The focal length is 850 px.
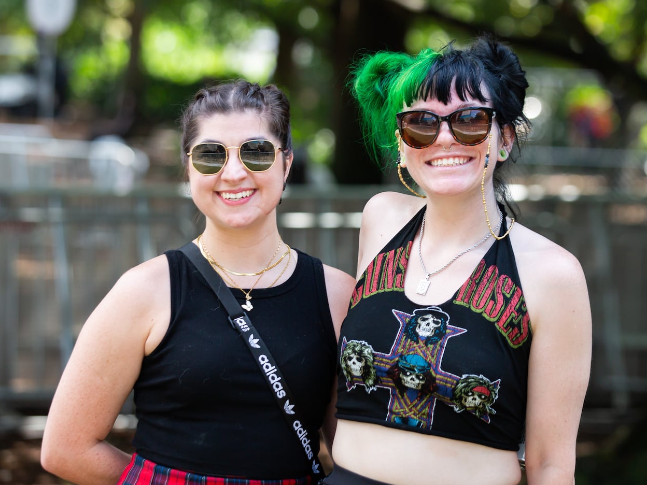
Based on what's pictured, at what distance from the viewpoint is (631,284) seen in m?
7.62

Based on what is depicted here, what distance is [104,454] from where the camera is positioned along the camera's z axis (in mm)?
2368

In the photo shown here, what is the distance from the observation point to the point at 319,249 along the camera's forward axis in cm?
705

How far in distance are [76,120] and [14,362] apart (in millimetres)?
17545

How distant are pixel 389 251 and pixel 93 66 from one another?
2558 cm

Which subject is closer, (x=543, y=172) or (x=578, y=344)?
(x=578, y=344)

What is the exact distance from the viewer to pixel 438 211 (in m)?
2.35

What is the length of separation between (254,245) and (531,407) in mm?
869

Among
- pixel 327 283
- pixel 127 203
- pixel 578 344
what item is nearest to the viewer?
pixel 578 344

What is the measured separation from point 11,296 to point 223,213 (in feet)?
16.1

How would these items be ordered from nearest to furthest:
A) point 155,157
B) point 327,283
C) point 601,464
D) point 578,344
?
point 578,344 → point 327,283 → point 601,464 → point 155,157

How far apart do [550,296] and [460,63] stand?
25.5 inches

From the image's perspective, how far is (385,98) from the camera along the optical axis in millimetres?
2460

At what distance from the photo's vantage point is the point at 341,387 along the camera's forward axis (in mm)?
2299

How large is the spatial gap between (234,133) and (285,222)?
4.68 meters

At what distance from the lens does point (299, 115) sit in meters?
14.5

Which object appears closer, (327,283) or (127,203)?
(327,283)

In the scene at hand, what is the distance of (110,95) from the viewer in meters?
25.9

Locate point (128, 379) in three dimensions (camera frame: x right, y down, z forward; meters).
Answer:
(-0.52, 0.36, 2.28)

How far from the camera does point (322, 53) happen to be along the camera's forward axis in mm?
14436

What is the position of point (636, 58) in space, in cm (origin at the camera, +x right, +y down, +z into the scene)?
(437, -256, 1182)

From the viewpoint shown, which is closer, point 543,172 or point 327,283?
point 327,283

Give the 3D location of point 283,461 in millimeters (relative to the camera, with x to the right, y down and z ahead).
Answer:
(-107, 585, 2270)
